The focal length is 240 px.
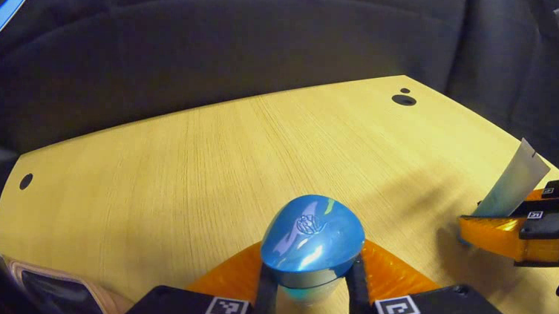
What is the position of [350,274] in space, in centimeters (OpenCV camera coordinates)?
(3.2, 6.7, 10.2)

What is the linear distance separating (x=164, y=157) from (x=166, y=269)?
0.647 ft

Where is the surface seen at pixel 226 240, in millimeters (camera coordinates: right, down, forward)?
(-58, 100, 237)

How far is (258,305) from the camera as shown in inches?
3.01

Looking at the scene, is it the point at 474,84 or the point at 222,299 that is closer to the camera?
the point at 222,299

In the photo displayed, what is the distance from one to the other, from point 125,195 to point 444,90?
0.919 meters

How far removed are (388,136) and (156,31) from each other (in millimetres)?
430

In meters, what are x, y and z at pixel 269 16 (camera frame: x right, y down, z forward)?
(-0.026, -0.264, 0.340)

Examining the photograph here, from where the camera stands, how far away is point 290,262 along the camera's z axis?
9.1cm

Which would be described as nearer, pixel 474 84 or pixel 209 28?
pixel 209 28

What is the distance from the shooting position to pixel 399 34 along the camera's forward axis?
44.4 cm

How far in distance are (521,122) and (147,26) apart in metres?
1.036

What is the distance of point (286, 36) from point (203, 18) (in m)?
0.153

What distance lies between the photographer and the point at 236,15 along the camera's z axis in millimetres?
322

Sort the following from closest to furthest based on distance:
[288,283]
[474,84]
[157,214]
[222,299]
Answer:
[222,299] → [288,283] → [157,214] → [474,84]

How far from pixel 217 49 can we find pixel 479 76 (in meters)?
0.768

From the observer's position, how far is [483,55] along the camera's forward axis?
1.568ft

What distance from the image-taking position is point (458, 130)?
14.49 inches

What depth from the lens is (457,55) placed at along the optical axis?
0.554 metres

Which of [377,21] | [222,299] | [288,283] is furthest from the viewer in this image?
[377,21]

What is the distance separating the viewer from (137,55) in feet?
1.034

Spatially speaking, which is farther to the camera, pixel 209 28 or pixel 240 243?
pixel 209 28

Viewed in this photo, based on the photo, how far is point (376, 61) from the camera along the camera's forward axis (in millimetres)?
492
